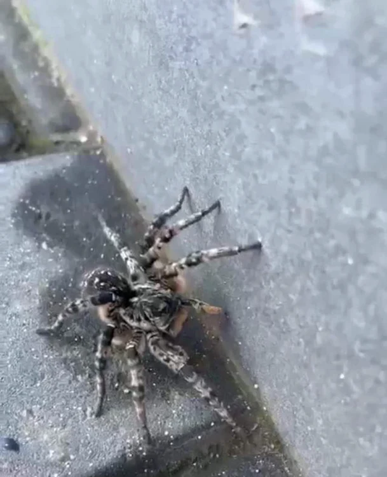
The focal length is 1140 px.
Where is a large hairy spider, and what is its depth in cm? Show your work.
Location: (147, 309)
Edge pixels: (145, 442), (185, 187)
Apparent span = √((185 - 145)² + (442 - 187)²) = 258 px
Real span ≈ 6.6 cm
Distance = focal length × real span / apparent span = 1140 × 6.6 / 258 = 29.2 cm
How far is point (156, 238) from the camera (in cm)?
29.9
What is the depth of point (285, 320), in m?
0.251
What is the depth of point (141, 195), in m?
0.322
